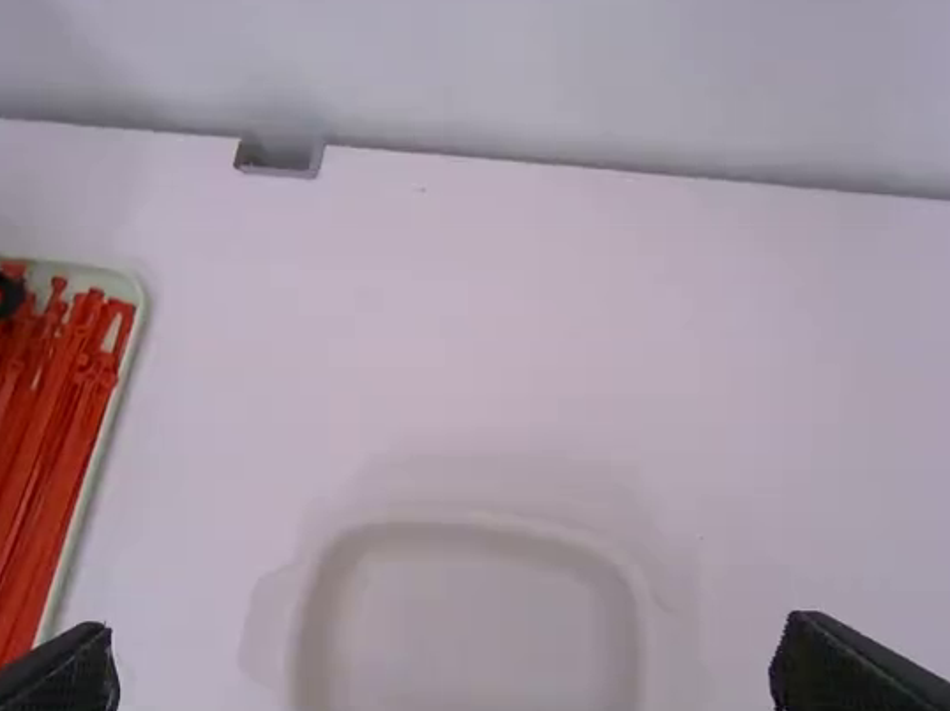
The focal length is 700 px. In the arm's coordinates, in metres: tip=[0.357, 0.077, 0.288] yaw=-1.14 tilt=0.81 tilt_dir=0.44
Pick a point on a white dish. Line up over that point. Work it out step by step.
White dish: pixel (470, 650)
Where the gripper would land: (462, 659)
Error right in the image ≈ 0.005 m
Error up in the image ≈ 0.006 m
Image right, in the arm's axes = (cos(yaw), sin(yaw)) = (cos(-1.14), sin(-1.14)) = (0.418, -0.909)
Image up, in the arm's axes = (-sin(yaw), cos(yaw)) = (0.909, 0.418)
Move = error right × image right + error up × image up = 0.005 × (0.418, -0.909) + 0.006 × (0.909, 0.418) = (0.008, -0.002) m
Target = tip + move = (0.357, 0.077) + (0.008, -0.002) = (0.365, 0.075) m
Distance to move = √(0.008² + (-0.002)²) = 0.008 m
Lined up to begin with (within 0.02 m)? 0.008 < 0.02, so yes
